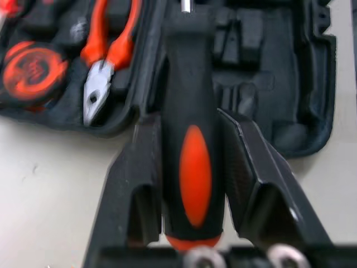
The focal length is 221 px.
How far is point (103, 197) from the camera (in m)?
0.06
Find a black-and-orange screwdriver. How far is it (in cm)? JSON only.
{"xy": [189, 162], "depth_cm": 7.3}
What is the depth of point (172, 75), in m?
0.08
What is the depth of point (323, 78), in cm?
18.0
